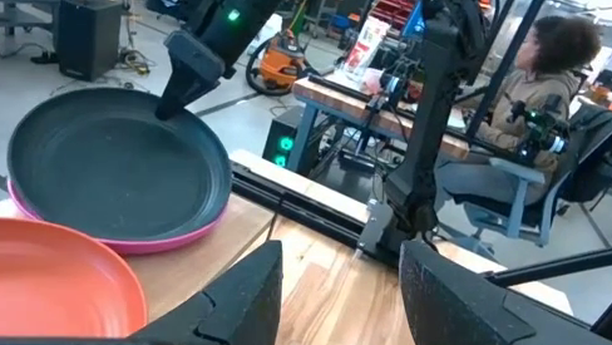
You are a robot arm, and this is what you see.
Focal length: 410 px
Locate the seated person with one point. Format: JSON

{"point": [512, 99]}

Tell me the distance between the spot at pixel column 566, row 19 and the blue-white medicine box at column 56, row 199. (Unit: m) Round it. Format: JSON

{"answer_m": null}

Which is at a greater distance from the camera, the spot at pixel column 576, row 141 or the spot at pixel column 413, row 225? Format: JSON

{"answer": "spot at pixel column 576, row 141"}

